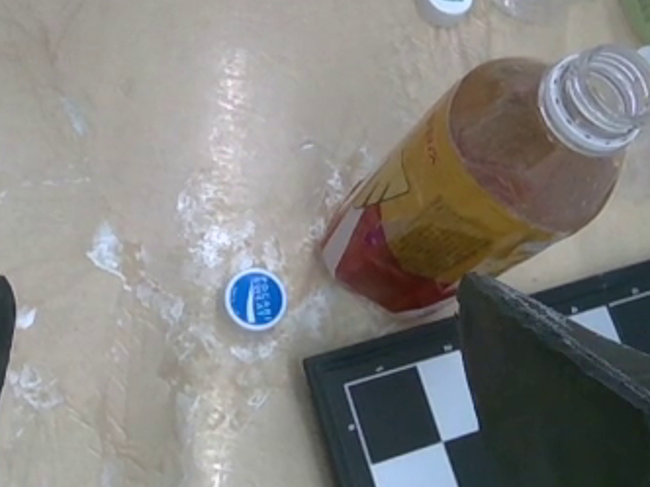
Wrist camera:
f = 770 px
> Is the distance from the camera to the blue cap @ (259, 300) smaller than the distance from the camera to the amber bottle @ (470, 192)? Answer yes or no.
no
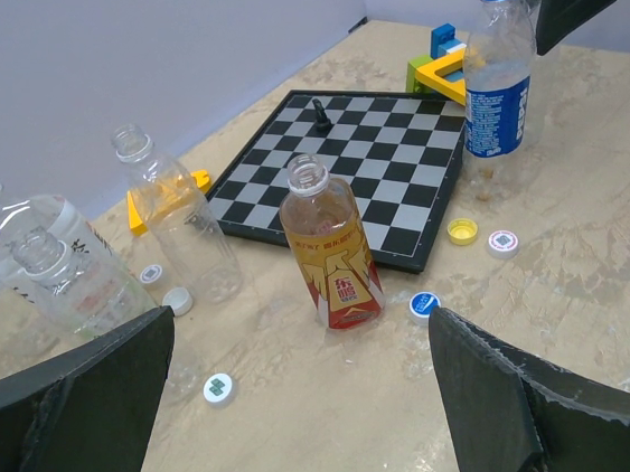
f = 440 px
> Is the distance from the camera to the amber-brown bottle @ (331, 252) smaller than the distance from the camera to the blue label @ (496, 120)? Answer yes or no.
yes
